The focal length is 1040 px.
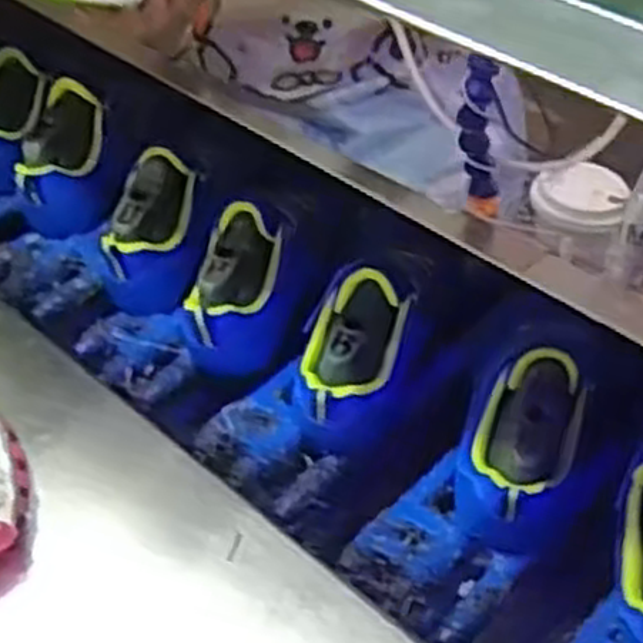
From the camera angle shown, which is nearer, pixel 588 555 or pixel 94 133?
pixel 588 555

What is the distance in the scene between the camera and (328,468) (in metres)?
0.702

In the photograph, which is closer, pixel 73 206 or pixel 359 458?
pixel 359 458

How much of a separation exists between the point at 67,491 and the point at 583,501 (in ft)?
1.064

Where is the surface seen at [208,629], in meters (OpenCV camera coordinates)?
(-0.061, 0.170, 0.580)

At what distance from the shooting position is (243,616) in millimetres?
581

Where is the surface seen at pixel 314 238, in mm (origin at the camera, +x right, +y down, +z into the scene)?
(-4, -62, 790)

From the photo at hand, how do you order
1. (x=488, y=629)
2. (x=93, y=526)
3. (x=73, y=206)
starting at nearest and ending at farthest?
(x=488, y=629) < (x=93, y=526) < (x=73, y=206)

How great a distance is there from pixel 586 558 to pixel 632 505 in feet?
0.212

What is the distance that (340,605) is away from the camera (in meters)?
0.575

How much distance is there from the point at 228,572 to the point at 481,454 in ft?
0.534

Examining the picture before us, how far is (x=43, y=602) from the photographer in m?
0.616

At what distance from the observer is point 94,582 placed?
62.2 cm

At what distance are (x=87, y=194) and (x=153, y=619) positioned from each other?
418 millimetres

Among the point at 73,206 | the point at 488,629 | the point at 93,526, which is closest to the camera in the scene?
the point at 488,629

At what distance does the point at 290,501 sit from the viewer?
2.227 ft

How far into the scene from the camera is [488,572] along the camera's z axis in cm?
61.7

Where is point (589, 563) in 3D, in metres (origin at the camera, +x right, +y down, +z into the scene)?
(0.160, 0.145, 0.603)

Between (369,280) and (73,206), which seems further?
(73,206)

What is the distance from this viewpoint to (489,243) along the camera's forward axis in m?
0.852

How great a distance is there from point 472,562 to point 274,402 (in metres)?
0.191

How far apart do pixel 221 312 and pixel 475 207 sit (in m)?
0.233

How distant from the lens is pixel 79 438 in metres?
0.706
